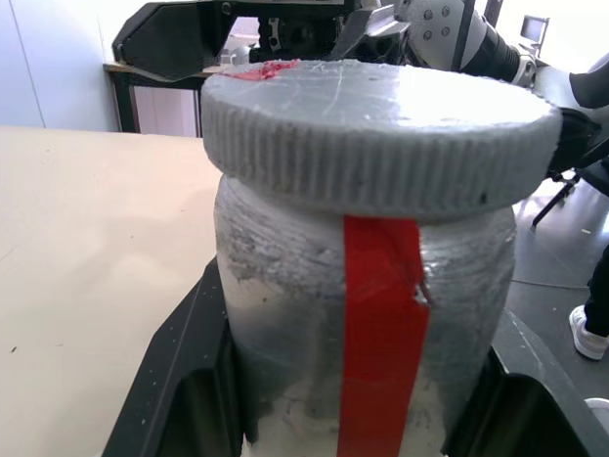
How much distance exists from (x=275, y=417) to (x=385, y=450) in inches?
0.74

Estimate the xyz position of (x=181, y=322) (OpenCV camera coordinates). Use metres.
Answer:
(-0.021, 0.016, 0.065)

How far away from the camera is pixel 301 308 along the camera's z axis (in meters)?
0.056

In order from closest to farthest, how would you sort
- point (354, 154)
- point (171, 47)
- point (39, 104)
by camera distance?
point (354, 154), point (171, 47), point (39, 104)

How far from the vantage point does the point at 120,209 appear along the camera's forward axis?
0.408 m

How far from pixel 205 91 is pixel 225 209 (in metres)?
0.019

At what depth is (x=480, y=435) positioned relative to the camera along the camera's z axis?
6.5 cm

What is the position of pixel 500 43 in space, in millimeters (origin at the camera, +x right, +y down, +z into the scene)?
(143, -135, 279)

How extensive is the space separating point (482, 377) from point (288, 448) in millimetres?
35

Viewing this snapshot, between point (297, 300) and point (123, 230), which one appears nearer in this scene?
point (297, 300)

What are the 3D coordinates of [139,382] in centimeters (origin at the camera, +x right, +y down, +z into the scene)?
(-2.5, 2.3, 5.7)

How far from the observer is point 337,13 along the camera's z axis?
0.164m

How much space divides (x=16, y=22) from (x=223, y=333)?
1.021 m

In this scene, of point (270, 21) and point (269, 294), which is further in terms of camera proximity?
point (270, 21)

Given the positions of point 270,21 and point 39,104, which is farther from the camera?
point 39,104

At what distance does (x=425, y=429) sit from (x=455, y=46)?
248 mm

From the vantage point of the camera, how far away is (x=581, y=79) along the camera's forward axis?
0.917 ft

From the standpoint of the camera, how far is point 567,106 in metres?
0.286

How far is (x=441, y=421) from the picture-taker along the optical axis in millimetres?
62

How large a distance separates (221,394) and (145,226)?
1.158 ft

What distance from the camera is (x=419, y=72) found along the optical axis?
0.077m

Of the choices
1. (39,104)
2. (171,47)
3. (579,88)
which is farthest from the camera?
(39,104)

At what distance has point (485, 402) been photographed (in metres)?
0.062
